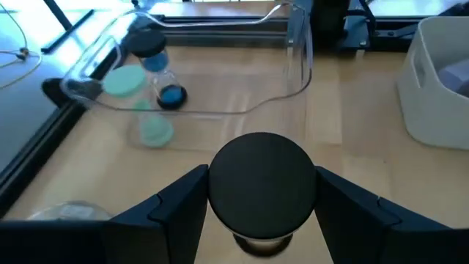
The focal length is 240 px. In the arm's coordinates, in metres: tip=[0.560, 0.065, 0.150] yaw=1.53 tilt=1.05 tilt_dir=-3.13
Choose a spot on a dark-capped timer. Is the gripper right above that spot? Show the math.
Dark-capped timer: at (261, 192)
Spot straight below the gripper: (258, 175)
Error right in the image ≈ 0.001 m
Error up in the image ≈ -0.013 m
Image right, in the arm's axes = (cos(yaw), sin(yaw)) = (cos(1.53), sin(1.53)) = (0.041, 0.999)
Image up, in the arm's axes = (-sin(yaw), cos(yaw)) = (-0.999, 0.041)
Move = error right × image right + error up × image up = 0.001 × (0.041, 0.999) + (-0.013) × (-0.999, 0.041) = (0.013, 0.000) m
New position = tip + move = (0.560, 0.065) + (0.013, 0.000) = (0.573, 0.065) m
Distance to move = √(0.013² + 0.000²) = 0.013 m
Lined up (within 0.02 m)? 0.013 < 0.02, so yes
